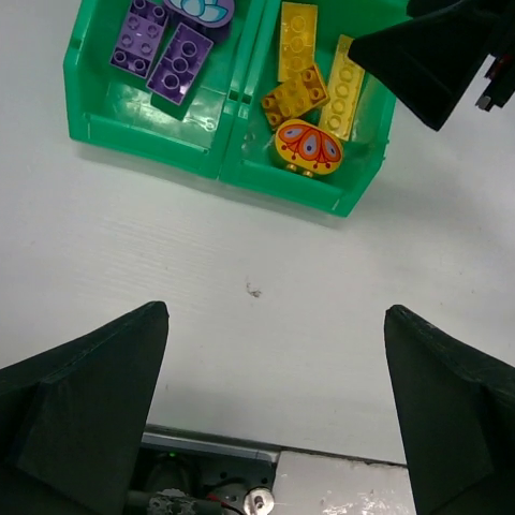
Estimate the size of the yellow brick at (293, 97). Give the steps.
Actual size: about 5.8 cm
Opposite edges: (265, 112), (323, 82)
Size in pixels = sqrt((323 - 265)^2 + (112 - 82)^2) = 65 px
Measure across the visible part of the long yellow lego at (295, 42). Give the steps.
Actual size: about 3.0 cm
Opposite edges: (280, 42), (315, 44)
Size in pixels = sqrt((315 - 280)^2 + (44 - 42)^2) = 35 px
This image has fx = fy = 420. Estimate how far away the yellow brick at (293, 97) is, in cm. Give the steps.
Distance = focal length * actual size / size in pixels = 420 * 5.8 / 65 = 37.5 cm
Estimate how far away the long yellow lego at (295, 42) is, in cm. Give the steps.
Distance = focal length * actual size / size in pixels = 420 * 3.0 / 35 = 36.0 cm
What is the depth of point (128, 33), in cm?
33.8
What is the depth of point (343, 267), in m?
0.413
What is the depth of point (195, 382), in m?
0.386
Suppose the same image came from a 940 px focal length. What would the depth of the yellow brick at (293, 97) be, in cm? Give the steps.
Distance = focal length * actual size / size in pixels = 940 * 5.8 / 65 = 83.9 cm
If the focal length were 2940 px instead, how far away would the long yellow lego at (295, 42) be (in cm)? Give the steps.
Distance = focal length * actual size / size in pixels = 2940 * 3.0 / 35 = 252.0 cm
